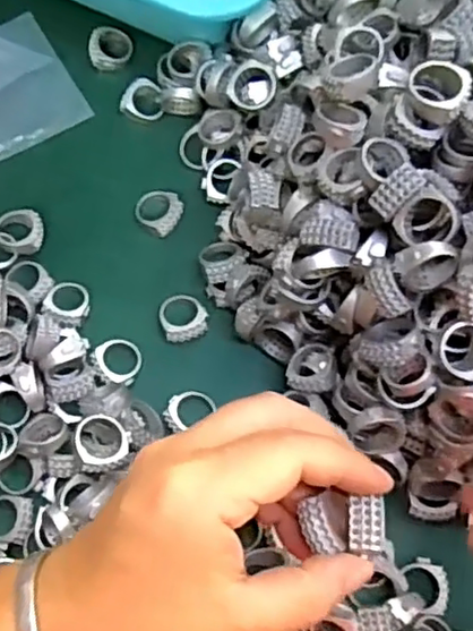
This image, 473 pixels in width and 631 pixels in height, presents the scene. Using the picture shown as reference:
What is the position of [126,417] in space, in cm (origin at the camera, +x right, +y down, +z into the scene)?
(-5.1, 4.7, 32.4)

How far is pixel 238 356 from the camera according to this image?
353 mm

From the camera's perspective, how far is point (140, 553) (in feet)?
0.697

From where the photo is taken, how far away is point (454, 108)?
11.47 inches

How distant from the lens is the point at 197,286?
0.365 metres

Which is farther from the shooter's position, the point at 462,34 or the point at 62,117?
the point at 62,117

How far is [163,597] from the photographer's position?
0.701ft

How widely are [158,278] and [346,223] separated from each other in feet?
0.364

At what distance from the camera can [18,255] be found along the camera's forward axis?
1.178 ft

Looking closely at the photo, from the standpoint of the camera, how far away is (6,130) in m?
0.385

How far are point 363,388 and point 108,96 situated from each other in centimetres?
21.5

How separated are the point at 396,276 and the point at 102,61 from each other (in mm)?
217

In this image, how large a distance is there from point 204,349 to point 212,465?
140mm

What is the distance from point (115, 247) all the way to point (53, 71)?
0.108 meters

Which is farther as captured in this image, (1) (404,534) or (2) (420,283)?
(1) (404,534)

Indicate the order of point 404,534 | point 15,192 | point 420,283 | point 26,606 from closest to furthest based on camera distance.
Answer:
point 26,606, point 420,283, point 404,534, point 15,192

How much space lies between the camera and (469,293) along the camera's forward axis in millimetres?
274

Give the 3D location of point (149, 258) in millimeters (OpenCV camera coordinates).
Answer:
(-46, -30, 372)

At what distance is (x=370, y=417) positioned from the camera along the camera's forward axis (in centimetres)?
30.8

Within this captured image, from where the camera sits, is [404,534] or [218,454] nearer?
[218,454]

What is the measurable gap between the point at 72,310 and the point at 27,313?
0.022 meters

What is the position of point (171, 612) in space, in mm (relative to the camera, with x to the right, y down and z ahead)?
(-20, 91, 214)

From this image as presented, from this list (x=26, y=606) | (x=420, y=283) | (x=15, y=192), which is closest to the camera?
(x=26, y=606)
